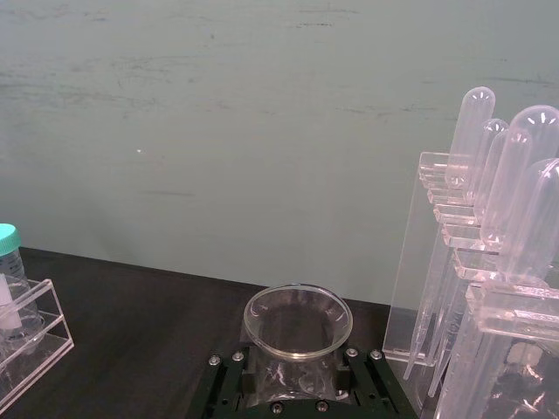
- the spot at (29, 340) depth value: 11.0 in
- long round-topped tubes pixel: (510, 182)
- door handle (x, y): not in the image
